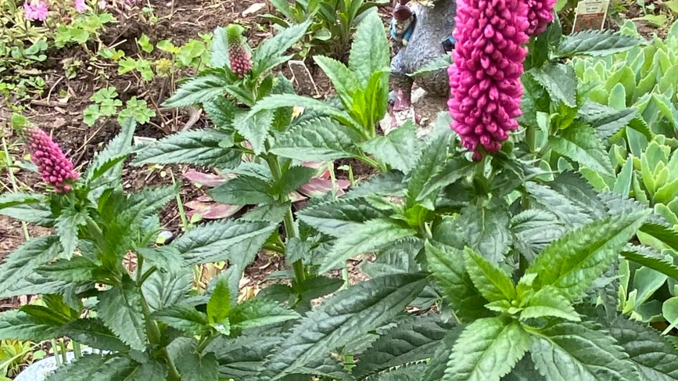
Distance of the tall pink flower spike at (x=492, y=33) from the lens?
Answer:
about 0.569 metres
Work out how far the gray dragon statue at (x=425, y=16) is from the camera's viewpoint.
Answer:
about 1.195 metres
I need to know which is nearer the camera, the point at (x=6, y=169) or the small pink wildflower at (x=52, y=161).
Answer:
the small pink wildflower at (x=52, y=161)
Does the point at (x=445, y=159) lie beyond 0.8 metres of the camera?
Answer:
nope
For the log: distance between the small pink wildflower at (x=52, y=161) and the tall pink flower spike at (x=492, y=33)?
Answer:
about 0.242 metres
